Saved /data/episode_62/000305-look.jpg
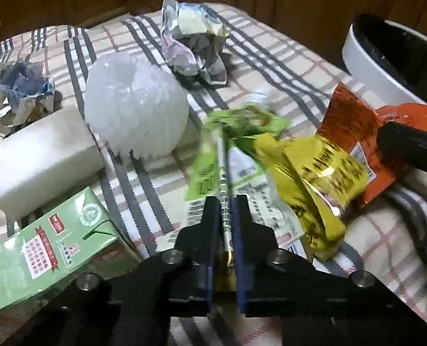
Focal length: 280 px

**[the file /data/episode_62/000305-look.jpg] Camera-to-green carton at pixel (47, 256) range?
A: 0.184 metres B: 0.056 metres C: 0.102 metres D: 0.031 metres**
C

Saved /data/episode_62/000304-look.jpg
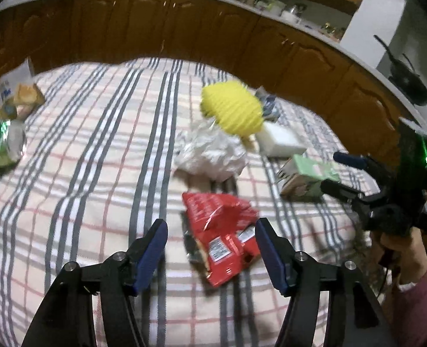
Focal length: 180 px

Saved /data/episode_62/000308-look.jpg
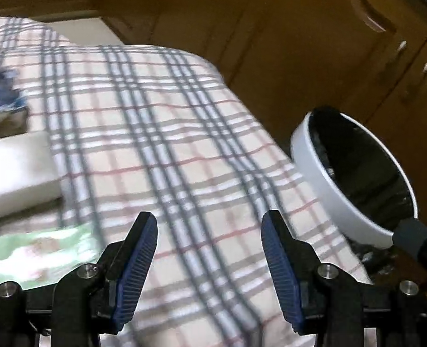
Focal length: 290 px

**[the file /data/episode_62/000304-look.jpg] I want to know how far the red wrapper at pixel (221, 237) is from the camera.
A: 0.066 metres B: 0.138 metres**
B

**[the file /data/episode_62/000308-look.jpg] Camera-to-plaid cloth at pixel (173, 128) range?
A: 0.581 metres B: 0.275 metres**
B

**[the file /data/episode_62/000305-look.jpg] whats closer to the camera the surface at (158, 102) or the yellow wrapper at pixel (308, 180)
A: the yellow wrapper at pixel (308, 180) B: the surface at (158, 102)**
A

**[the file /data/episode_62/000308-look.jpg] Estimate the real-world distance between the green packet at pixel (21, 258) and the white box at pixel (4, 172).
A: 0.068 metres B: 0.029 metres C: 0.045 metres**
A

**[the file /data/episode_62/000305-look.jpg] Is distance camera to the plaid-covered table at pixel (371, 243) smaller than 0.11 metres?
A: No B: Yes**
A

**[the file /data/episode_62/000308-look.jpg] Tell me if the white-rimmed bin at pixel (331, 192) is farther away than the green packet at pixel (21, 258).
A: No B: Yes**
B

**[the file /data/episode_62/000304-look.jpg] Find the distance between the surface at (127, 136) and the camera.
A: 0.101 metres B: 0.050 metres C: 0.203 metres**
C

